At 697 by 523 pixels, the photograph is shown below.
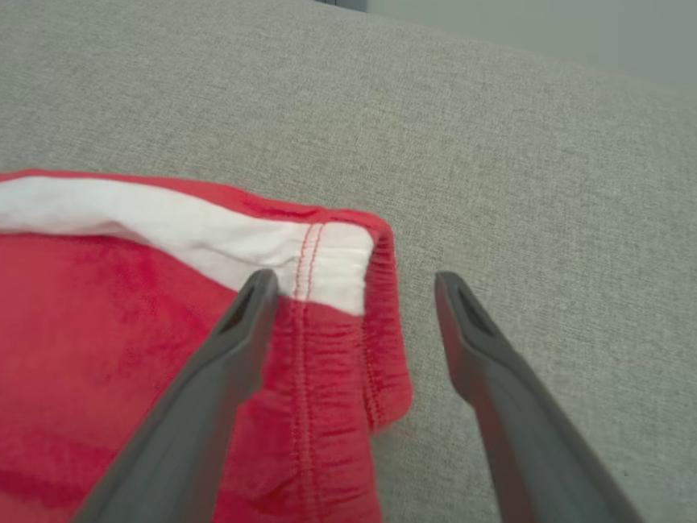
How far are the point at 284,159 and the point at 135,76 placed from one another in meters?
0.100

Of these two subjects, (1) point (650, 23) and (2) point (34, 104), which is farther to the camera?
(1) point (650, 23)

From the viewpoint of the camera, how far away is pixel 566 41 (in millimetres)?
488

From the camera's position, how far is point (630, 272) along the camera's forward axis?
0.182 meters

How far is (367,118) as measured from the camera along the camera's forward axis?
0.673ft

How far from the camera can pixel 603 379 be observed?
6.35 inches

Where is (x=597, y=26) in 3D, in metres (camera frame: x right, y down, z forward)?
(0.300, -0.283, 0.463)

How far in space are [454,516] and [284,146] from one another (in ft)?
0.557

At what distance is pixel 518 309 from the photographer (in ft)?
0.556

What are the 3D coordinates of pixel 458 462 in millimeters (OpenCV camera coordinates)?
(40, 73, 146)

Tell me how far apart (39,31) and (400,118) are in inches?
8.63

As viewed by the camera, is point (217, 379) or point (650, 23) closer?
point (217, 379)

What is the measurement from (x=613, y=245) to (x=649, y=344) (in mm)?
46

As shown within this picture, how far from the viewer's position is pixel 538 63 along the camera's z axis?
0.238 meters

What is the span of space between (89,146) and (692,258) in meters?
0.295

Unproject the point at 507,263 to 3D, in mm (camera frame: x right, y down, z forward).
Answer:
(71, 1, 178)

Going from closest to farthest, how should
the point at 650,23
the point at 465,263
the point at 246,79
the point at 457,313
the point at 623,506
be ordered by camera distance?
the point at 623,506
the point at 457,313
the point at 465,263
the point at 246,79
the point at 650,23

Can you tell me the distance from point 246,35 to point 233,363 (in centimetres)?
21.8

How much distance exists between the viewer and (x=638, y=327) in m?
0.172

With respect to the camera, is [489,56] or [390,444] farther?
[489,56]

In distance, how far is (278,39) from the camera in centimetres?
22.9

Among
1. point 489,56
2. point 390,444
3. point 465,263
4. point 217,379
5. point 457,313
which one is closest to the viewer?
point 217,379

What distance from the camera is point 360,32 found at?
0.238 m
